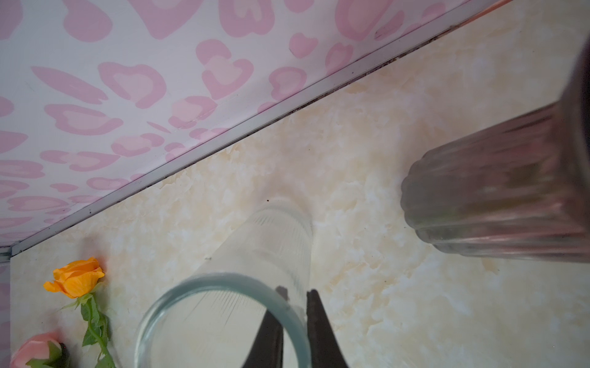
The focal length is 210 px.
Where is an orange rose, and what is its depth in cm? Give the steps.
Position in the image: (76, 277)
Edges: (67, 265), (81, 296)
Size in the image = √((81 - 67)² + (296 - 265)²) = 34 px
Physical size ≈ 5.4 cm
Depth = focal length · physical size / size in the image = 210 · 5.4 / 34 = 33.4 cm
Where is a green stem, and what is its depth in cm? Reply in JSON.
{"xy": [99, 339], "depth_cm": 34.2}
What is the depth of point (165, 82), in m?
0.24
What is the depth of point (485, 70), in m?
0.23
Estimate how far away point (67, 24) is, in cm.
16.4
